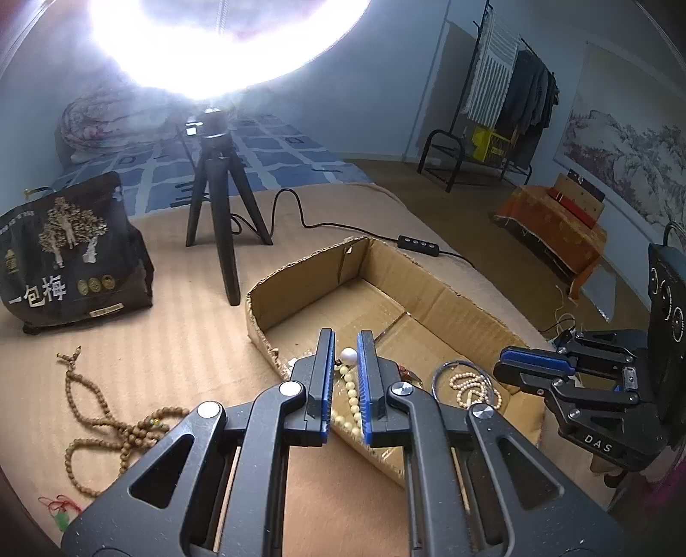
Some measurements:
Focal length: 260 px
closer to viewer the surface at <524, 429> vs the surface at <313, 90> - the surface at <524, 429>
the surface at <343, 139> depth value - 164.7 cm
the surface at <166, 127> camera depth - 67.9 cm
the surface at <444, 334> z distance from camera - 27.2 cm
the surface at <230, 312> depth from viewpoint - 25.9 cm
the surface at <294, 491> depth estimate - 14.2 cm
